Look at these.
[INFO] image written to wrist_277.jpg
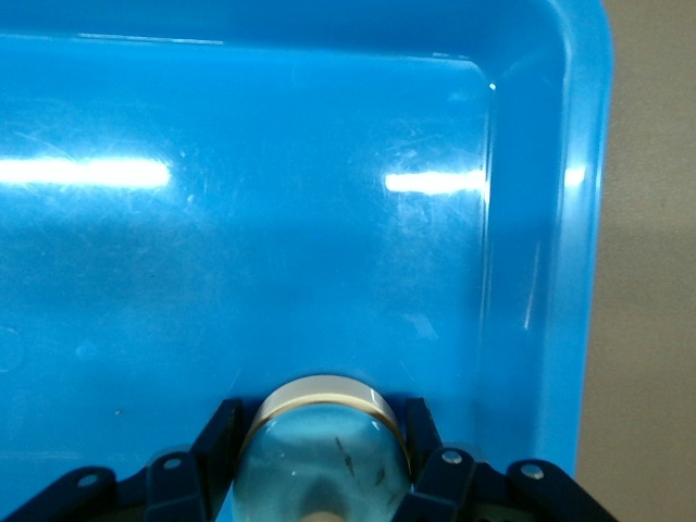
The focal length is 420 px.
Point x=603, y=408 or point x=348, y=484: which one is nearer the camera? It's point x=348, y=484.
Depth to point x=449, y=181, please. Somewhere near 0.150 metres.
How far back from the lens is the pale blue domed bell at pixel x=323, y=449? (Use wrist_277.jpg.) It's about 0.128 metres away.
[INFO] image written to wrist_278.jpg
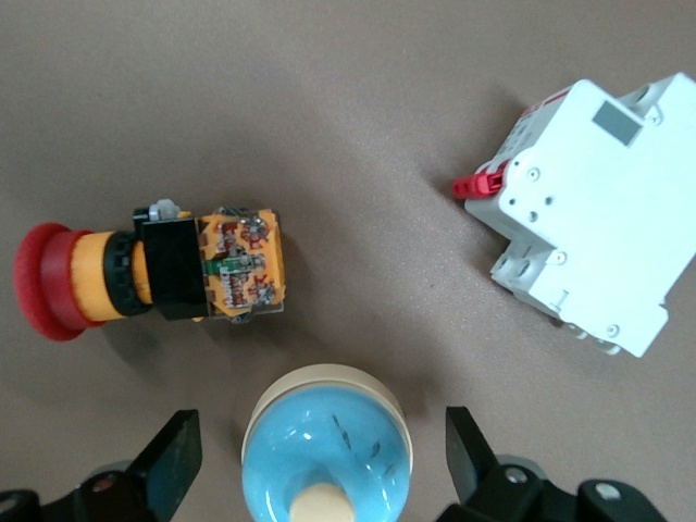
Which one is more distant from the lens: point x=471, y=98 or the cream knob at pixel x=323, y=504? My answer is point x=471, y=98.
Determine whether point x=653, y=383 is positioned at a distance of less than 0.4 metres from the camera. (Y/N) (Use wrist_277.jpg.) Y
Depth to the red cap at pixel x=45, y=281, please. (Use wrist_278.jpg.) Around 0.123 metres.
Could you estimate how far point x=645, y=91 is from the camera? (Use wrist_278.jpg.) Roughly 0.129 metres.
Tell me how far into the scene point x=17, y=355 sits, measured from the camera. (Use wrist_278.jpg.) Its depth is about 0.159 metres.
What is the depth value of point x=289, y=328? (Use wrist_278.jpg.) 0.161 metres from the camera.
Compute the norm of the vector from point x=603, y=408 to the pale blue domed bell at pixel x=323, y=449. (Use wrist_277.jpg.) Just about 0.114 metres.
